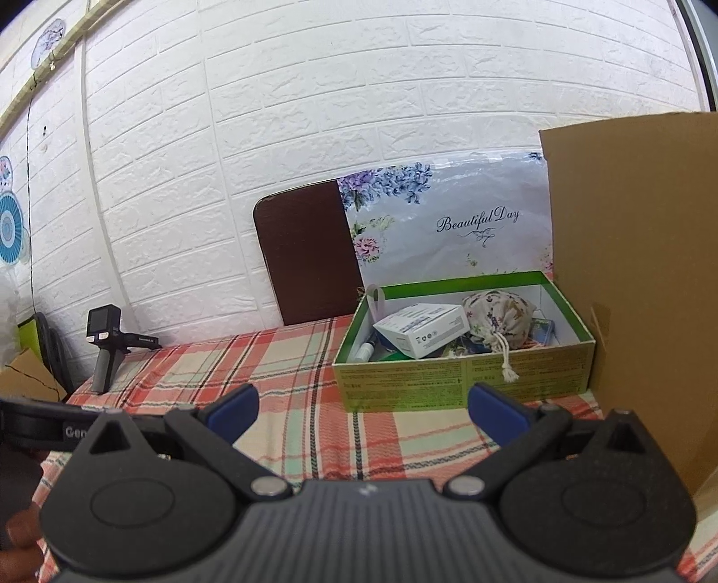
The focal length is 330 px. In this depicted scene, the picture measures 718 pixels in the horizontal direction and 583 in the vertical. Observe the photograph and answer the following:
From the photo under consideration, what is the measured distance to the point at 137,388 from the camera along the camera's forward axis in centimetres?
46.9

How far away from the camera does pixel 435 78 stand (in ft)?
1.64

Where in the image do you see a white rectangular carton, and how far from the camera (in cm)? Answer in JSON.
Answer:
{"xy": [422, 329], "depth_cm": 34.7}

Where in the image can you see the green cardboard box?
[462,380]

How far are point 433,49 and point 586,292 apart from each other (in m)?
0.51

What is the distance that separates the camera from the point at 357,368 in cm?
33.5

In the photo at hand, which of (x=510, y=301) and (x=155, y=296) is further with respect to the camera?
(x=155, y=296)

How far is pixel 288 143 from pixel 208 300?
34.8 cm

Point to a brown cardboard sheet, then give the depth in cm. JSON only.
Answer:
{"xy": [637, 278], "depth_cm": 19.3}

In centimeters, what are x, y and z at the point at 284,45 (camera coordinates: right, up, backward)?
(-15.4, 48.4, -45.8)

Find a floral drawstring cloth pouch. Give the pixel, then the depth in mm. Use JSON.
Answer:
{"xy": [498, 316], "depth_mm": 347}

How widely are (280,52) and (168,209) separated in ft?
1.22

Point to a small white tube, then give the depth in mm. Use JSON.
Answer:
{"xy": [364, 352], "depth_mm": 414}

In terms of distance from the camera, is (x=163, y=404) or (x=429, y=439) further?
(x=163, y=404)

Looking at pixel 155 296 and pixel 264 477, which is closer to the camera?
pixel 264 477

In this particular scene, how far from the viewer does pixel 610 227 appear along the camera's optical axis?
223 mm

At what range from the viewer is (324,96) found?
0.51 m

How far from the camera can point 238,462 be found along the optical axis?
6.3cm

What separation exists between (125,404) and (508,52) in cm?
95.5

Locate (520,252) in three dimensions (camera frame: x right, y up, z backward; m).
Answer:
(0.299, 0.113, -0.604)

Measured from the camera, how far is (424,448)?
0.30m

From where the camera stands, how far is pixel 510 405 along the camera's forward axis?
100 mm
